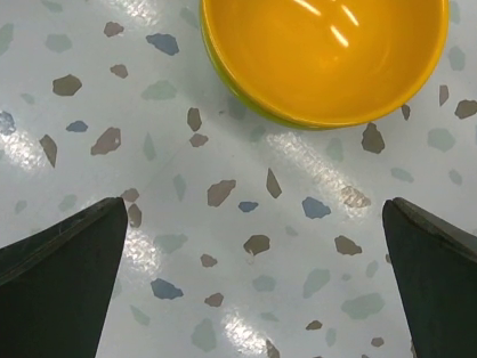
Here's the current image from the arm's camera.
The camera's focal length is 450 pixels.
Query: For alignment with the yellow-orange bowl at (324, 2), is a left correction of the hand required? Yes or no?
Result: No.
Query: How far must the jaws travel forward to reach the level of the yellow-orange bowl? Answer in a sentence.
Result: The forward offset of the yellow-orange bowl from the gripper's fingertips along the gripper's axis is 0.135 m.
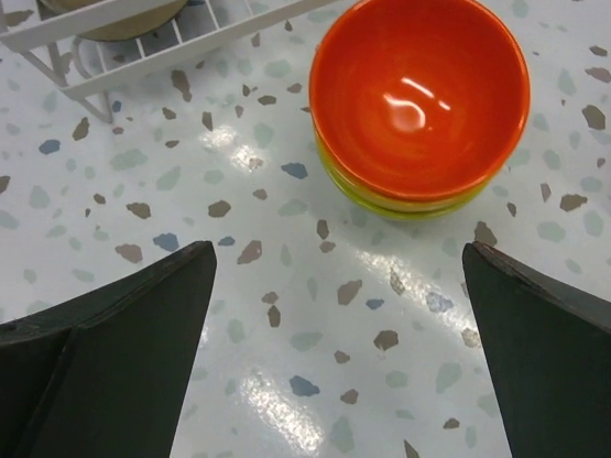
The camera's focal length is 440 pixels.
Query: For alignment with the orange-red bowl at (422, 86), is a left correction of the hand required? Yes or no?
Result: No.
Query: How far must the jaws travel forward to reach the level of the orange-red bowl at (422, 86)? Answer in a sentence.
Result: The forward offset of the orange-red bowl at (422, 86) from the gripper's fingertips along the gripper's axis is 0.125 m.
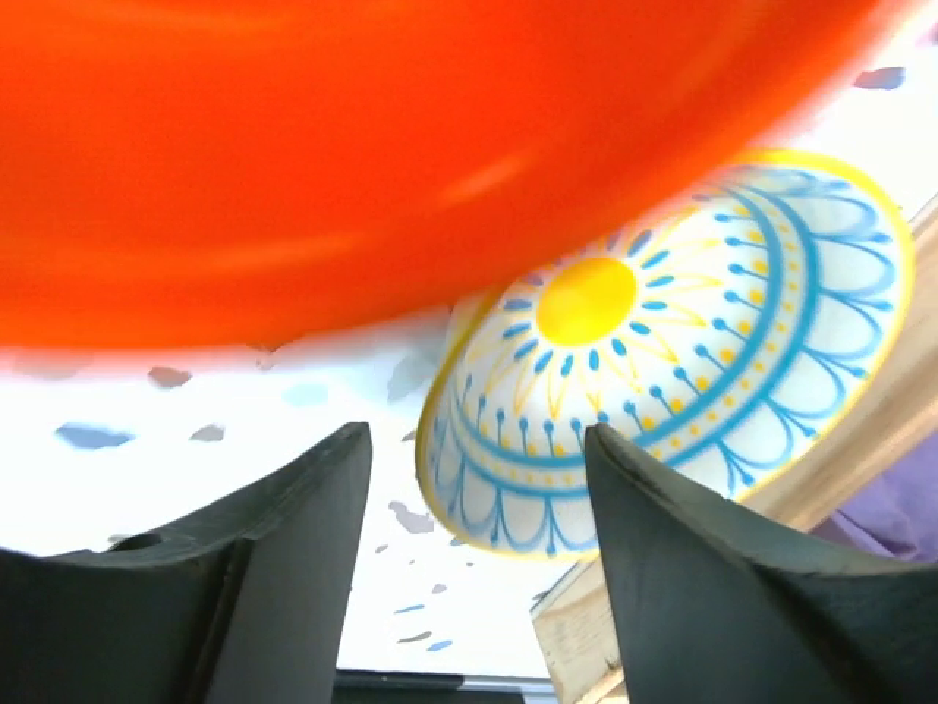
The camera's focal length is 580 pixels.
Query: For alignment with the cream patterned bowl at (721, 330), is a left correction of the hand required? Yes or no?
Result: No.
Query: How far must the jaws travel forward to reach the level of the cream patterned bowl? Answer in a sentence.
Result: The forward offset of the cream patterned bowl from the gripper's fingertips along the gripper's axis is 0.036 m.
